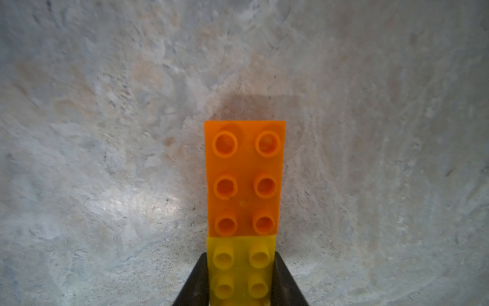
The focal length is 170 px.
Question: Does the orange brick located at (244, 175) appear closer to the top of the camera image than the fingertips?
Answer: yes

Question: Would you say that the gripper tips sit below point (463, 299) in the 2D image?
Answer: no

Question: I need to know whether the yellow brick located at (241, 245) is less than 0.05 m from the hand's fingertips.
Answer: yes

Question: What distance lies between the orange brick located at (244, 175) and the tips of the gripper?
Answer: roughly 2 in

